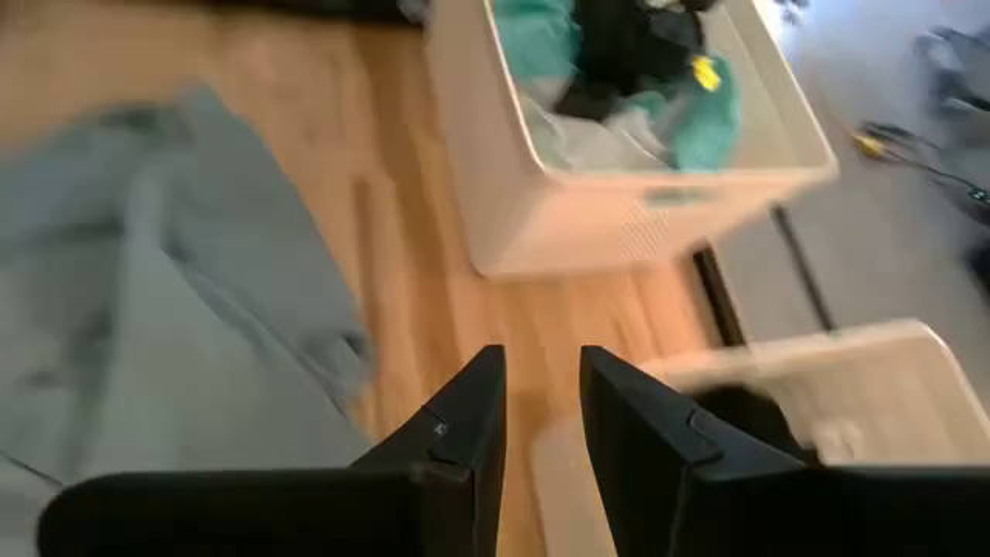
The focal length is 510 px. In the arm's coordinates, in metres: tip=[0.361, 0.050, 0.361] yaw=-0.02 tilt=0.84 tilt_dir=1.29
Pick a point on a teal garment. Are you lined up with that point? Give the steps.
Teal garment: pixel (187, 348)
Going straight down, the gripper lands at: (395, 479)
Offset right in the picture ≈ -0.167 m
Offset up in the picture ≈ 0.084 m
Picture right, in the arm's axes = (cos(yaw), sin(yaw)) = (cos(-0.02), sin(-0.02)) = (1.000, -0.020)
Picture up, in the arm's axes = (-sin(yaw), cos(yaw)) = (0.020, 1.000)
Move = offset right · picture right + offset up · picture up = -0.167 · (1.000, -0.020) + 0.084 · (0.020, 1.000) = (-0.165, 0.087) m
New position = tip + move = (0.361, 0.050) + (-0.165, 0.087) = (0.196, 0.137) m
Length of the move = √((-0.165)² + 0.087²) = 0.187 m
Lined up (within 0.02 m)? 0.187 ≥ 0.02, so no
